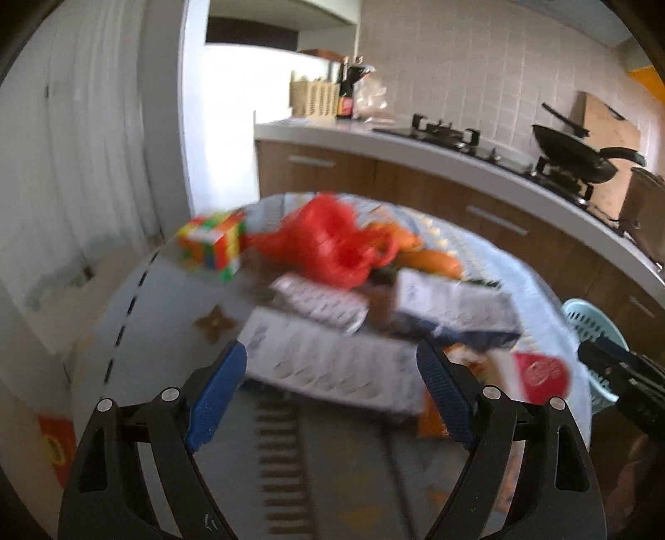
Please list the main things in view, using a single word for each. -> Table, cube, boxes, bag, counter, stove, pan, pot, basket, bottle, curtain, gripper
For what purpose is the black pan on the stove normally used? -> It is normally used for frying or cooking food over heat.
Ranking the white carton at (332, 366) and the spot at (323, 205) by distance from the camera, which comes out farther? -> spot at (323, 205)
How much distance separates the camera from the spot at (124, 250)? In cm, please. Just the number. -> 75.2
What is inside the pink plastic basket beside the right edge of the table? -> The basket is light blue, not pink.
Give me the depth of the spot at (222, 303). In cm, please. Just the number. -> 23.3
